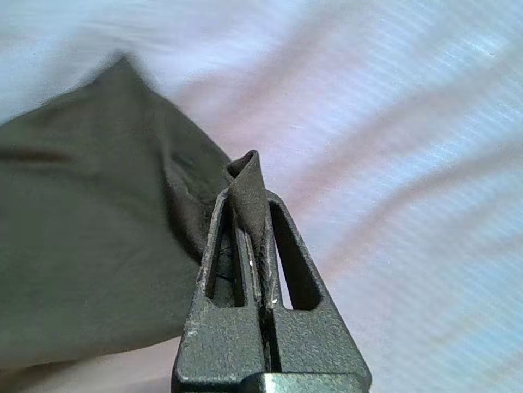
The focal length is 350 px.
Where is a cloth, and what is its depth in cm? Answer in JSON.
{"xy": [393, 101], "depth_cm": 23.0}
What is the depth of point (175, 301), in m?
0.202
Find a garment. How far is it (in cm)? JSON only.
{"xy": [40, 216], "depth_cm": 19.4}
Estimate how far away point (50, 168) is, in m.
0.194
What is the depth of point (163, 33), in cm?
20.7
